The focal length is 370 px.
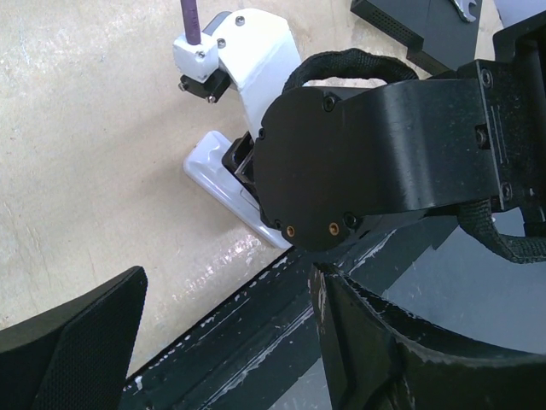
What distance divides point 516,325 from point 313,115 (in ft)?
1.955

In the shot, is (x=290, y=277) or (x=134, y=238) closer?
(x=134, y=238)

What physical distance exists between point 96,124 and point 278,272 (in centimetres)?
21.6

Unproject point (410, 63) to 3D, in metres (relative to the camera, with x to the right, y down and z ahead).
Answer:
(0.180, -0.185, 0.490)

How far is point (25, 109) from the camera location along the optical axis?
0.892 feet

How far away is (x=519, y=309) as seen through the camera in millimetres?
566

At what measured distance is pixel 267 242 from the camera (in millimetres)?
369

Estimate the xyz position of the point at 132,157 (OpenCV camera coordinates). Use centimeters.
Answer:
(-12.1, -4.1, 30.9)

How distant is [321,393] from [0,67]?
16.25 inches

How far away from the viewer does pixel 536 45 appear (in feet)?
0.454

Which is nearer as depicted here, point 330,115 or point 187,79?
point 330,115

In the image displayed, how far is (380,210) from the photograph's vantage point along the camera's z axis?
11.2 centimetres

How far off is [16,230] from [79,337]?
0.236 meters

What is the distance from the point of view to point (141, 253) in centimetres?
30.9

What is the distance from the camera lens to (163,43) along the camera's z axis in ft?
1.078

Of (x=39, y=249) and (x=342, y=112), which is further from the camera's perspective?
(x=39, y=249)

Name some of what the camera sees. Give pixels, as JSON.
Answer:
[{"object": "remote control", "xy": [223, 175]}]

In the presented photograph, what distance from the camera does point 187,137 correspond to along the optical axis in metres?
0.335
